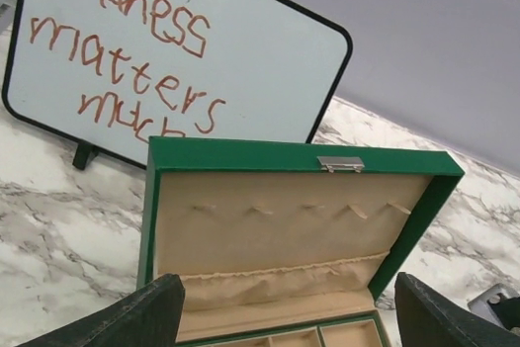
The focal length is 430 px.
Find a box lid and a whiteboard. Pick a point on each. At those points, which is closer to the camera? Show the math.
Box lid: at (282, 221), depth ≈ 31.9 cm
Whiteboard: at (142, 61), depth ≈ 41.1 cm
Depths: 31.9 < 41.1
Answer: box lid
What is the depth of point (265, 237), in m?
0.324
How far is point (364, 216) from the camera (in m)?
0.348
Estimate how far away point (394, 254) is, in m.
0.401
